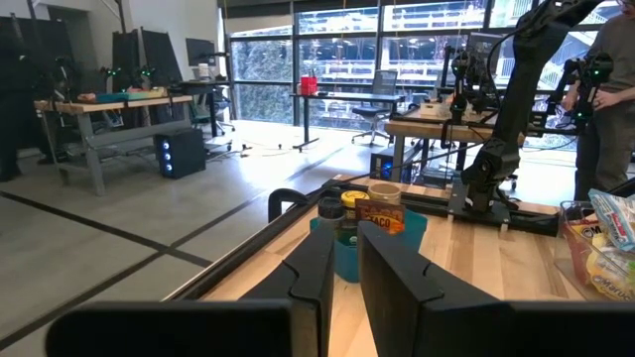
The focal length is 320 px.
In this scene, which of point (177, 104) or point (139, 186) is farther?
point (177, 104)

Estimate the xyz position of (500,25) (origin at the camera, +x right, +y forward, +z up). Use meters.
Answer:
(2.274, 3.992, 1.966)

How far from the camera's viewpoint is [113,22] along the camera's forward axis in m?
4.347

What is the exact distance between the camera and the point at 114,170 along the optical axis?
3.887 m

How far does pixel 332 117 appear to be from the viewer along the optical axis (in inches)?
212.08

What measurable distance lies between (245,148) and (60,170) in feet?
7.218

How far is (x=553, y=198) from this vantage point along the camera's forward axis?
9.716 ft

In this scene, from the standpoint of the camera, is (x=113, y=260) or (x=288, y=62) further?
(x=288, y=62)

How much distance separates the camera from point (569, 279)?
20.26 inches

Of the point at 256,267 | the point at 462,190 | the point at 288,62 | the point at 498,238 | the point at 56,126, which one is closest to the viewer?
the point at 256,267

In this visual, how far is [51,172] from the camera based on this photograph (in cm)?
379.2

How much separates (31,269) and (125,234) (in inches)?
21.98

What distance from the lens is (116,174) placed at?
3.734 meters

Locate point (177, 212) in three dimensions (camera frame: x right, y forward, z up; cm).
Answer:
(-123.4, 277.4, -26.9)

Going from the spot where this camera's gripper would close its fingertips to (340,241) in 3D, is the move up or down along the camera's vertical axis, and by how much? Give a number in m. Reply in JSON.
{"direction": "down", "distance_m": 0.077}

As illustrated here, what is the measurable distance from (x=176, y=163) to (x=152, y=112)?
64.1cm

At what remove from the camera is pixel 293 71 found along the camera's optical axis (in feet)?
17.451

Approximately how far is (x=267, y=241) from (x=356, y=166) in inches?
136.11

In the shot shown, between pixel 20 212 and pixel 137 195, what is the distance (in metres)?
0.898

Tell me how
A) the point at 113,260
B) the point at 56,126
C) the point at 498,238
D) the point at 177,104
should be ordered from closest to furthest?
the point at 498,238, the point at 113,260, the point at 56,126, the point at 177,104

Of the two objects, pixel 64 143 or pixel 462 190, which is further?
pixel 64 143

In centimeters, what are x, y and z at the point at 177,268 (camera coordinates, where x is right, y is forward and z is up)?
(-89.5, 200.9, -54.4)

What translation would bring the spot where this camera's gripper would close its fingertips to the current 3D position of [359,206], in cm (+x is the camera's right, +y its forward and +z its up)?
(5.7, 42.6, -2.3)

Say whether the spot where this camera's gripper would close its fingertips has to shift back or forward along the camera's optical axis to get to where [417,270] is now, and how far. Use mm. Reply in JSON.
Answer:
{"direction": "back", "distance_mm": 40}

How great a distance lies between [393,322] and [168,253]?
2.387m

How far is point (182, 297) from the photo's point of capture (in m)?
0.449

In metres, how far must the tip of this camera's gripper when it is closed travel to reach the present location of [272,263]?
0.475
